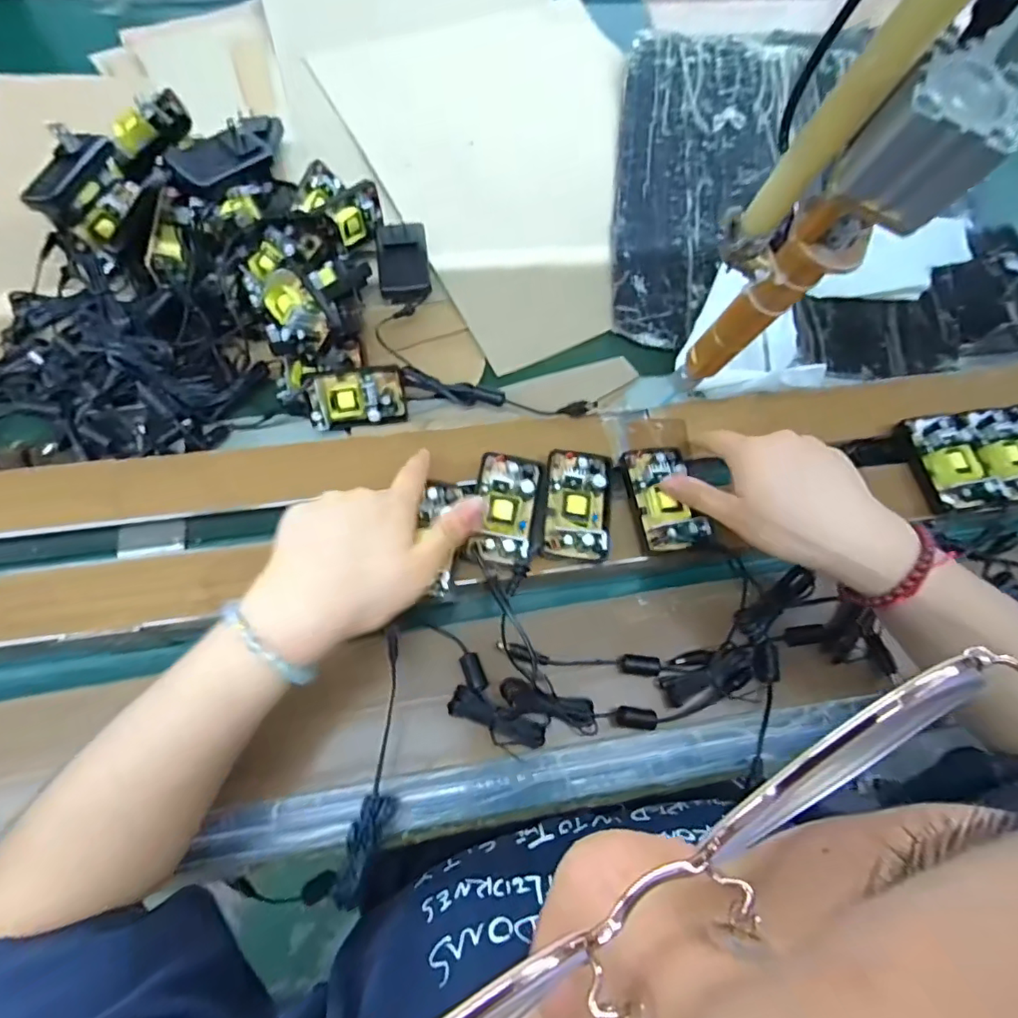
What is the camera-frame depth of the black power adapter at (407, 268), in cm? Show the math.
Edges: (398, 223), (408, 304)
Real span parallel to the image plane ≈ 7.8 cm
Span in pixels = √((408 - 398)² + (304 - 223)²) = 82 px
Focal length ≈ 540 px
Distance from the camera = focal length × real span / span in pixels = 540 × 7.8 / 82 = 51.4 cm
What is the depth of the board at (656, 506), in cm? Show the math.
Edges: (650, 448), (682, 551)
Real span parallel to the image plane ≈ 7.8 cm
Span in pixels = √((682 - 650)² + (551 - 448)²) = 108 px
Distance from the camera = focal length × real span / span in pixels = 540 × 7.8 / 108 = 39.0 cm
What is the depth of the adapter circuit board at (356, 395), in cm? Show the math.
Edges: (308, 404), (404, 392)
Real span parallel to the image plane ≈ 8.1 cm
Span in pixels = √((404 - 308)² + (404 - 392)²) = 97 px
Distance from the camera = focal length × real span / span in pixels = 540 × 8.1 / 97 = 45.1 cm
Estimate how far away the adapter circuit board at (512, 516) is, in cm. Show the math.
Edges: (510, 455), (496, 565)
Real span parallel to the image plane ≈ 7.8 cm
Span in pixels = √((510 - 496)² + (565 - 455)²) = 111 px
Distance from the camera = focal length × real span / span in pixels = 540 × 7.8 / 111 = 37.9 cm
